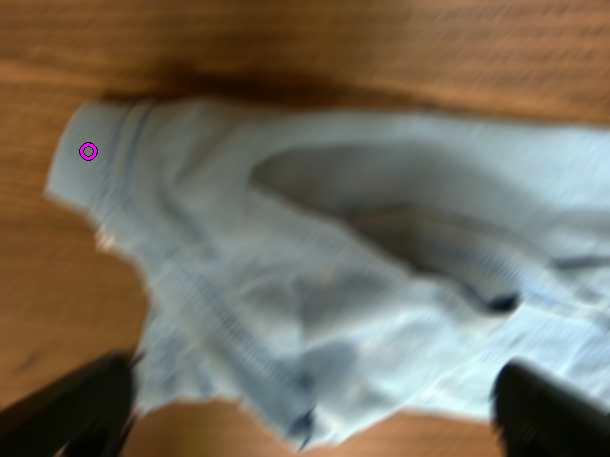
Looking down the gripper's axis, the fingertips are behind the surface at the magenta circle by 0.070 m.
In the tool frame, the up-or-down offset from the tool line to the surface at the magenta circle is 0.033 m up.
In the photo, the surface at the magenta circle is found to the left of the gripper.
